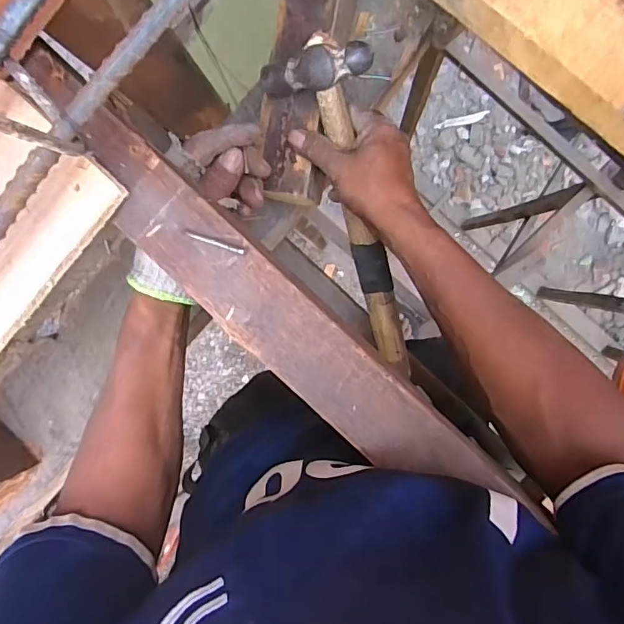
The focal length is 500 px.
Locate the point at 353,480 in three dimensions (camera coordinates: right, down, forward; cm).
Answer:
(2.4, 9.6, 28.5)

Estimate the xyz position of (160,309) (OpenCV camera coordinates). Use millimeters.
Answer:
(-118, -2, 403)

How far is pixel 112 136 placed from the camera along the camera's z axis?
313mm

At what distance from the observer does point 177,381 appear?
42.9 centimetres

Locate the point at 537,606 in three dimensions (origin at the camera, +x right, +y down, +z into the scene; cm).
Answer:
(10.0, 13.0, 21.6)

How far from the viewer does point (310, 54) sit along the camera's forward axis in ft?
1.317

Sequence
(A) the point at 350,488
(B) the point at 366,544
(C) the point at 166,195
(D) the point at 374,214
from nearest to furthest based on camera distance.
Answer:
(B) the point at 366,544 → (A) the point at 350,488 → (C) the point at 166,195 → (D) the point at 374,214

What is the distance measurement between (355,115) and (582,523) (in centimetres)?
34.5

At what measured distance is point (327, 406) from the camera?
1.009ft

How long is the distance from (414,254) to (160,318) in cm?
20.7

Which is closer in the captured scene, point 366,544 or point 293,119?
point 366,544

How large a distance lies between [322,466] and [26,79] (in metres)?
0.273

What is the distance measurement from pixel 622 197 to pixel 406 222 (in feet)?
3.818

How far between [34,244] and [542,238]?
1.335 meters

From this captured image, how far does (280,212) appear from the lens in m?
0.529

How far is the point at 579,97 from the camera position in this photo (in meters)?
0.353

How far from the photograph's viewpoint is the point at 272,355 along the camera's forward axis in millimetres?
309

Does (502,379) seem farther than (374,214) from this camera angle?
No

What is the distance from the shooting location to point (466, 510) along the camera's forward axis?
0.252m

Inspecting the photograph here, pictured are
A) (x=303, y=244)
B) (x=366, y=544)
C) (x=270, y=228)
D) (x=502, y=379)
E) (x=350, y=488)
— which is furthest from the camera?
(x=303, y=244)

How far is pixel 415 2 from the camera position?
49.5 cm

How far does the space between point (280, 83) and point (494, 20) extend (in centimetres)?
17.5

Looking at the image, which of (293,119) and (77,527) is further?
(293,119)
